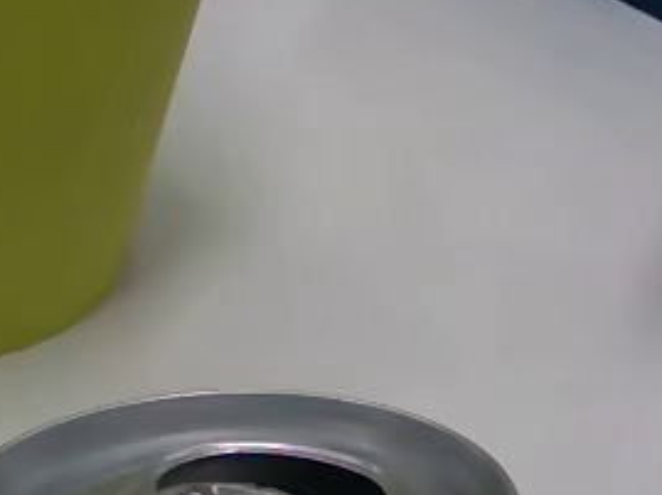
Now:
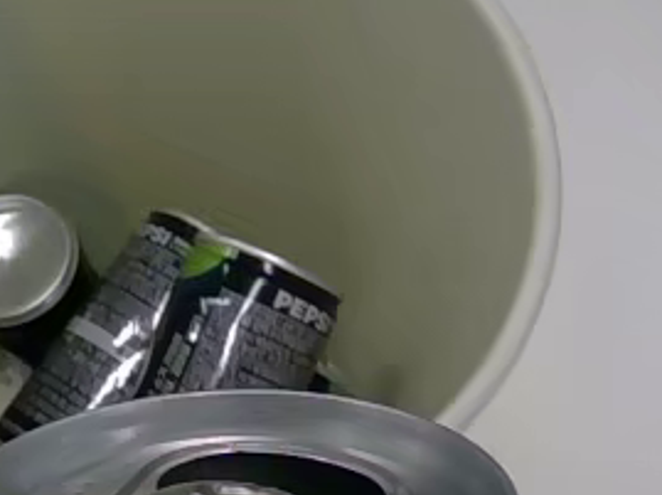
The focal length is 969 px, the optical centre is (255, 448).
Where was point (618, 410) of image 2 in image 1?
[439, 259]
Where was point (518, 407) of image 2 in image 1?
[335, 243]
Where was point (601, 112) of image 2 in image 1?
[423, 63]
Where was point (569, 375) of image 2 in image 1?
[389, 227]
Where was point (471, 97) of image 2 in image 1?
out of view
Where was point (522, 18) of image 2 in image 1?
out of view
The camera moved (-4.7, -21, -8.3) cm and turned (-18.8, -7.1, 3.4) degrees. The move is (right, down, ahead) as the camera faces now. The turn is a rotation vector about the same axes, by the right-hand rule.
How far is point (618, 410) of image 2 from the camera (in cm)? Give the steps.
In image 1: (439, 259)
Lens distortion: small
Without the rotation = (439, 259) rotated by (18.8, 7.1, -3.4) degrees = (578, -139)
Shift in y = -139 − 410 = -549 px
Pixels from centre = -139 − 448 = -587 px
Depth = (focal length × move down − pixels from centre × move ahead) ÷ shift = (969 × (-21) − (-587) × (-8.3)) ÷ (-549) = (-20349 − 4872.1) ÷ (-549) = -25221.1 ÷ (-549) = 45.9 cm
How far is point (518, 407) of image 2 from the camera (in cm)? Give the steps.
In image 1: (335, 243)
Lens distortion: small
Without the rotation = (335, 243) rotated by (18.8, 7.1, -3.4) degrees = (454, -146)
Shift in y = -146 − 407 = -553 px
Pixels from centre = -146 − 448 = -594 px
Depth = (focal length × move down − pixels from centre × move ahead) ÷ shift = (969 × (-21) − (-594) × (-8.3)) ÷ (-553) = (-20349 − 4930.2) ÷ (-553) = -25279.2 ÷ (-553) = 45.7 cm
